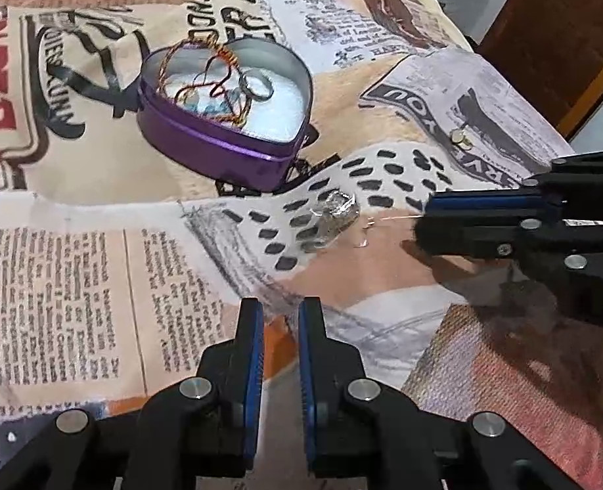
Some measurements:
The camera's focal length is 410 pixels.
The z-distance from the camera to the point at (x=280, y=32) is 294 millimetres.
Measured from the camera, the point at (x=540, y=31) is 1579 millimetres away.
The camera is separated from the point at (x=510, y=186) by 227 millimetres.
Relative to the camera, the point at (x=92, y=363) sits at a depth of 126 millimetres.
